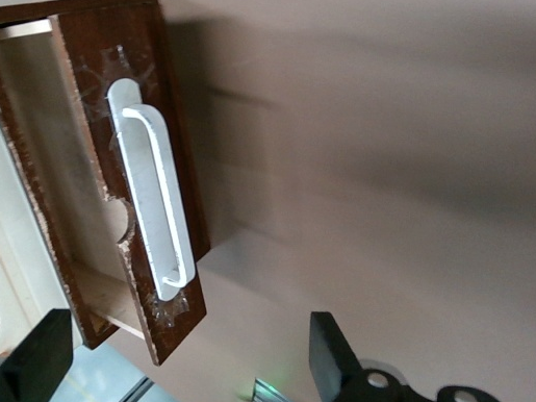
> What's the forward offset of the white handle at 142,127 from the fingertips along the tool axis, in cm? Just the number.
18.7
> Report fingertip-to-drawer at 76,47 range. (in cm) Just the number.
20.5
> Work out how much the end effector should move sideways and vertically to point at the white handle at 142,127. (in cm) Just the number. Use signs: + is left and down.
(5.0, -5.6)
